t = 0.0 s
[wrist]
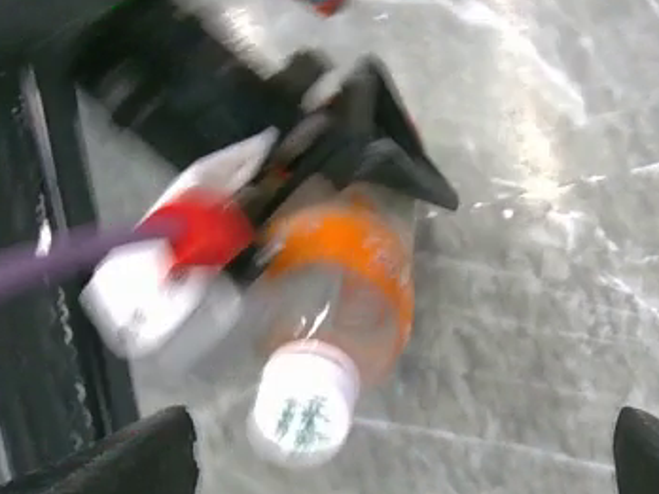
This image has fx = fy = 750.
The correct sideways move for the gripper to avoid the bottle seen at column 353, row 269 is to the right.
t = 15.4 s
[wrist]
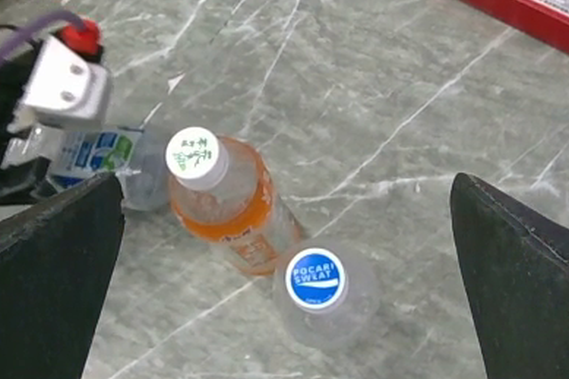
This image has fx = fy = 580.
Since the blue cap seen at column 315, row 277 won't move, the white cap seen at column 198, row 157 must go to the right in the image to meet it.
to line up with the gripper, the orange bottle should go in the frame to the right.
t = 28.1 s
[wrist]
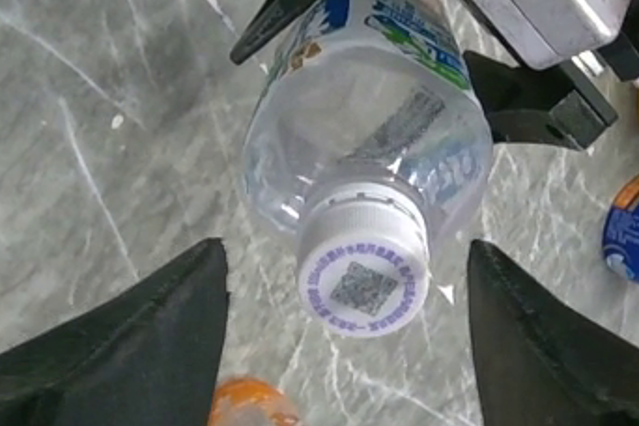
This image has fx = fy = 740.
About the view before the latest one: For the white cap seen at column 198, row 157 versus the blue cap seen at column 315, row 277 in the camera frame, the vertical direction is up.
